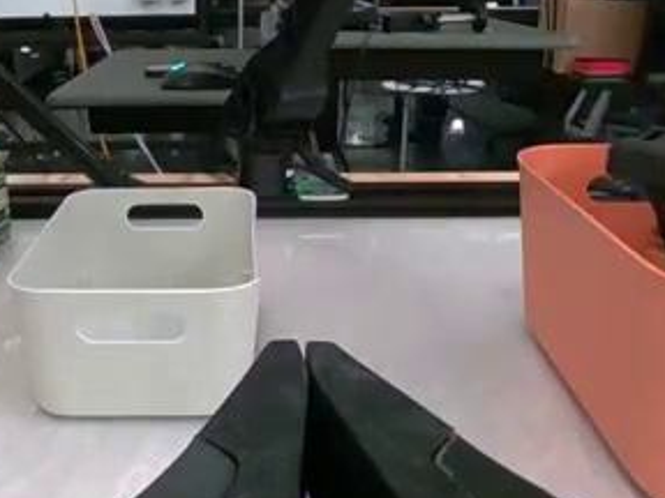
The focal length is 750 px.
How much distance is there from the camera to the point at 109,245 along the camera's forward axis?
1.788 ft

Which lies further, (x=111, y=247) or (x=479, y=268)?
(x=479, y=268)

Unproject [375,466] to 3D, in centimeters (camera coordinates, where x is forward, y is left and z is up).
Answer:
(7.0, -0.4, -2.0)

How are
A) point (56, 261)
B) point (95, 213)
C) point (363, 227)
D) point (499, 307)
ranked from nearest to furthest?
point (56, 261), point (95, 213), point (499, 307), point (363, 227)

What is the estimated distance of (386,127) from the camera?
308.8 cm

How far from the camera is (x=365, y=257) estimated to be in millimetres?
695

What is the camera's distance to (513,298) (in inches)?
24.55

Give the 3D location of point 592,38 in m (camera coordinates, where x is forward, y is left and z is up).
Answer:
(2.013, -0.651, 0.540)

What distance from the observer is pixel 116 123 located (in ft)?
3.439

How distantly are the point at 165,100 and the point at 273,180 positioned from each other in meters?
0.353

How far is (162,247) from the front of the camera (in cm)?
54.9

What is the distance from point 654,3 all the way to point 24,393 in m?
1.915

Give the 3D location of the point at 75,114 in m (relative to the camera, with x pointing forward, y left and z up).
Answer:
(1.056, 0.379, 0.198)

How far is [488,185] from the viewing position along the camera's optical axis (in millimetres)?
829

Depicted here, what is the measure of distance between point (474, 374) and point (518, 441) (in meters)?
0.074

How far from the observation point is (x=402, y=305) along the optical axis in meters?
0.598

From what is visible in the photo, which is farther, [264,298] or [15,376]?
[264,298]

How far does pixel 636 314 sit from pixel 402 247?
0.367m

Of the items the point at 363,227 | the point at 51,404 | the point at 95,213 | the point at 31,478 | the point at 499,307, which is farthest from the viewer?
the point at 363,227

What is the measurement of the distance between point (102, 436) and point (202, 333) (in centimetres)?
8.3

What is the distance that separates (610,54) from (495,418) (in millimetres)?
1796

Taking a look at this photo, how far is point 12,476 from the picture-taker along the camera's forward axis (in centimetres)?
36.6

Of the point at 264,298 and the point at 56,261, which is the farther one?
the point at 264,298
